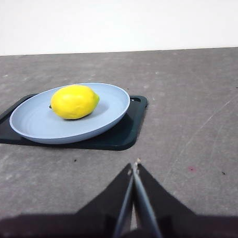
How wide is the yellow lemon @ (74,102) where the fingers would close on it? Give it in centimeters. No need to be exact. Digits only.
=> 8
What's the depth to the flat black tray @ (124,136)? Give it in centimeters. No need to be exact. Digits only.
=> 37
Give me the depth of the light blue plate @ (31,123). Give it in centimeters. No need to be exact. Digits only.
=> 41
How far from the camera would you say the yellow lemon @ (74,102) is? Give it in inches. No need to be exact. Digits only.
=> 15
